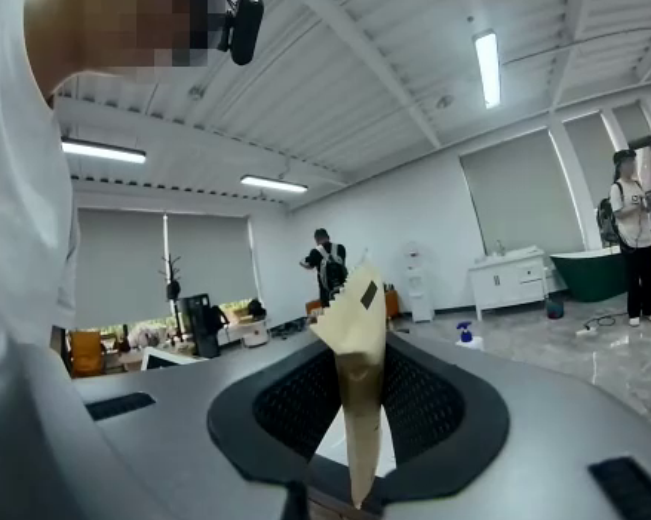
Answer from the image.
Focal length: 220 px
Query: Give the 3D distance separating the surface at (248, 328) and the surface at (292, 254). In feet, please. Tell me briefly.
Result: approx 6.6 ft
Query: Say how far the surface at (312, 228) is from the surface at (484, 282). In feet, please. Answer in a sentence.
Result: That's roughly 11.8 ft.
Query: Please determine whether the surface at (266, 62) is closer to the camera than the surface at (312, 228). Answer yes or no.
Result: Yes.
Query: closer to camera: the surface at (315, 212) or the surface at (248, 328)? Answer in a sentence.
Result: The closer one is the surface at (248, 328).
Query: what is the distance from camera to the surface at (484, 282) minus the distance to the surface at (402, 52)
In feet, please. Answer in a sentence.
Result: That's about 3.8 ft.
